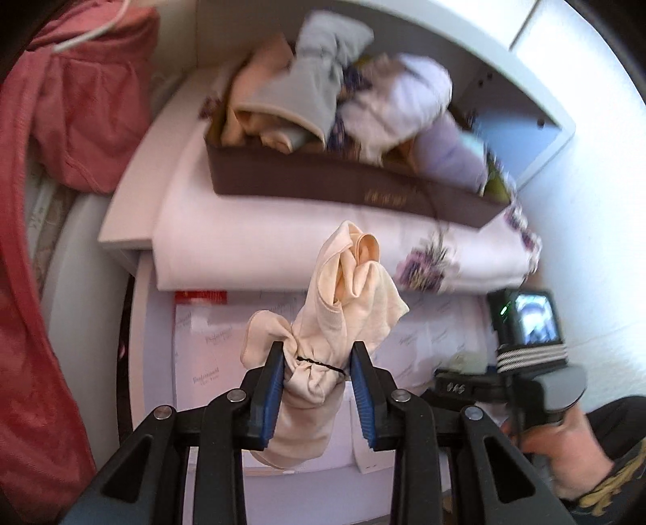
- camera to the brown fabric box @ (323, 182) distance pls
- approx. 0.224 metres
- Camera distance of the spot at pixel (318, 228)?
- approx. 0.238 metres
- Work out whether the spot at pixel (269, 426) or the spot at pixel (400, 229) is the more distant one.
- the spot at pixel (400, 229)
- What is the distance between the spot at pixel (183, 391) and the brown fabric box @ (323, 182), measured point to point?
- approx. 0.266 metres
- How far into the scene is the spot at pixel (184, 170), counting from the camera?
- approx. 0.229 metres
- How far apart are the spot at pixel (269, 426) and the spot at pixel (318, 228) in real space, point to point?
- approx. 0.186 metres
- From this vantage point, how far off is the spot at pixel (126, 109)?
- approx. 0.218 metres
